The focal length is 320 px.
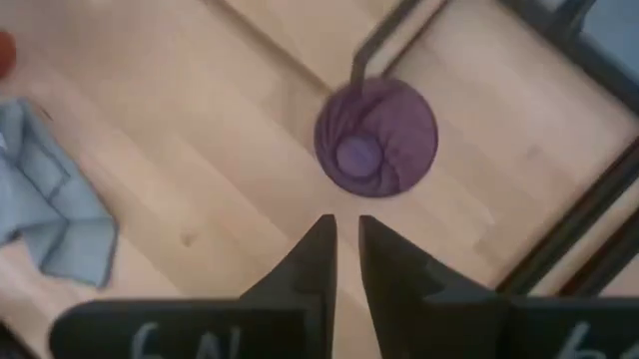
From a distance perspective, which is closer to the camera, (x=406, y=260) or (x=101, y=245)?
(x=406, y=260)

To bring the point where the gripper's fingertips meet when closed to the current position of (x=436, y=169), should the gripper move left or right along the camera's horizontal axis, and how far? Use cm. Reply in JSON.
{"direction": "right", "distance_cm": 13.3}

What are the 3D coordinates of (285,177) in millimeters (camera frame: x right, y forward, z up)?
(-40, 397, 4)

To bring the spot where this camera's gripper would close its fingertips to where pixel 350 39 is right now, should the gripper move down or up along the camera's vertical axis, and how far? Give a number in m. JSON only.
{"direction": "up", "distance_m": 0.173}

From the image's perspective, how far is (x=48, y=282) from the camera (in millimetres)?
407

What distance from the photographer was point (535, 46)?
384 mm

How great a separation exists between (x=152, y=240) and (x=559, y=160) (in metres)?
0.51

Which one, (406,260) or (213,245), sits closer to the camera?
(406,260)

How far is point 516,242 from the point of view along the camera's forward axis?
1.252ft

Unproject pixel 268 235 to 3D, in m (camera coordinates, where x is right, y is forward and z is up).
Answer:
(-0.061, 0.396, -0.068)

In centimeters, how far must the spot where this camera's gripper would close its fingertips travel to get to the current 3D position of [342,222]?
28.5

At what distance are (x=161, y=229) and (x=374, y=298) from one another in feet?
1.24

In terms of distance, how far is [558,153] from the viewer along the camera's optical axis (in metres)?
0.38

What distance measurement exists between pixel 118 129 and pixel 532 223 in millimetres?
525

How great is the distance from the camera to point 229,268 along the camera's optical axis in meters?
0.40

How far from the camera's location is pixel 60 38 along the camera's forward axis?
1.358 feet

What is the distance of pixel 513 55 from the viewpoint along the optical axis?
38.5 cm

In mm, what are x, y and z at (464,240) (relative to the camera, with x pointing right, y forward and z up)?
(176, 384, -73)

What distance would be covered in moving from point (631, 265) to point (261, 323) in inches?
19.41

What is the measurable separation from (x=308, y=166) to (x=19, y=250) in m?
0.39

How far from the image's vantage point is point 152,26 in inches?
16.09

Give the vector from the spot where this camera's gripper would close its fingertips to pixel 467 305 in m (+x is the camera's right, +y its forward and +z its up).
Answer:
(0.013, -0.059, -0.001)

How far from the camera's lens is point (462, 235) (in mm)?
385

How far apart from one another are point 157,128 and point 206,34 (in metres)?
0.13
